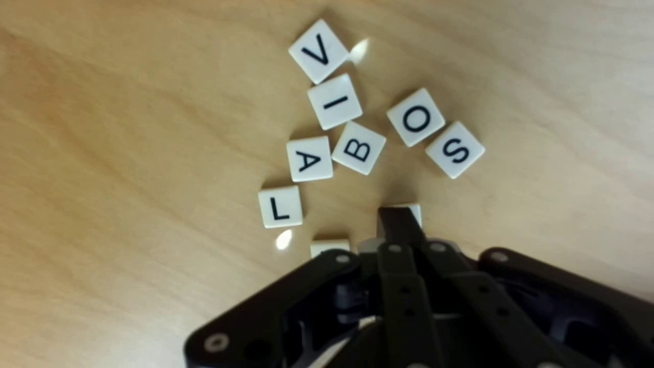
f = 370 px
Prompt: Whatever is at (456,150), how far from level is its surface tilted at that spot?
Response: 0°

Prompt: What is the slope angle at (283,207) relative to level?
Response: 1°

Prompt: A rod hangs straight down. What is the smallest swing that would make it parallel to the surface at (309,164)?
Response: 89°

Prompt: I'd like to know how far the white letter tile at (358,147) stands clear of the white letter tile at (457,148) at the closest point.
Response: 18 millimeters

